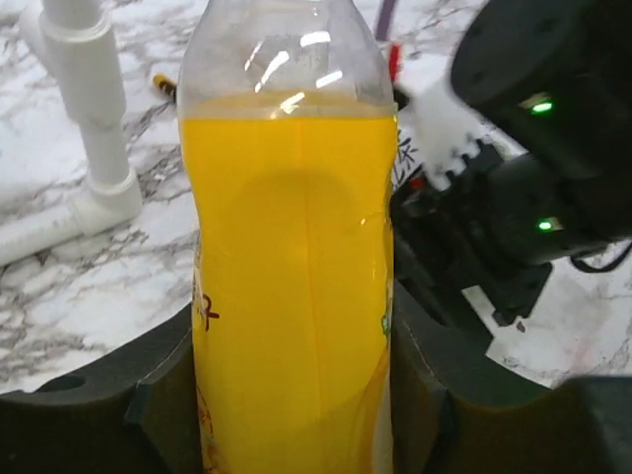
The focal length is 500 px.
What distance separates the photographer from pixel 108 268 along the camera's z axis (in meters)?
0.374

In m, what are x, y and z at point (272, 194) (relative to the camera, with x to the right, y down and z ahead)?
(-0.007, -0.007, 0.083)

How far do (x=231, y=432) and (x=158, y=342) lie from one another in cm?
2.2

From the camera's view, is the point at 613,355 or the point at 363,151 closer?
the point at 363,151

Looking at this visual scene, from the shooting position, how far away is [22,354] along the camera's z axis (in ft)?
1.101

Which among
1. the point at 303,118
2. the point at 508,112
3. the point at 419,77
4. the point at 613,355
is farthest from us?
the point at 613,355

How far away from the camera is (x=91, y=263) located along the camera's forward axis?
375mm

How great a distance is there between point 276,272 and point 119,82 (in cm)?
24.4

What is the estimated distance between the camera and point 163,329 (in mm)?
104

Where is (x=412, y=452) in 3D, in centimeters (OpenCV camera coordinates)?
(1.6, 3.6, 8.4)

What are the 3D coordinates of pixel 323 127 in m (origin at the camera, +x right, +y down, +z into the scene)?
(0.001, -0.018, 0.082)

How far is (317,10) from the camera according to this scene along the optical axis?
8.6 centimetres

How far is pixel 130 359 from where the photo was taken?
8.7 cm

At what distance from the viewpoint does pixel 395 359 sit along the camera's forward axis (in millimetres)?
100

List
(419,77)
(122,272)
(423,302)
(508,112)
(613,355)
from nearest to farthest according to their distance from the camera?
(508,112), (419,77), (423,302), (122,272), (613,355)

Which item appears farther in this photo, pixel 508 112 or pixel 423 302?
pixel 423 302

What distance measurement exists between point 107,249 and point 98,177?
0.064 metres

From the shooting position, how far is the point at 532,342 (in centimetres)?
40.0

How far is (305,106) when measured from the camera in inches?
3.21

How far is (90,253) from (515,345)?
1.103 feet

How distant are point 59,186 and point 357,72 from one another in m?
0.380

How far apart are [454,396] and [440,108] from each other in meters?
0.217

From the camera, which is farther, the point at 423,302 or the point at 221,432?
the point at 423,302
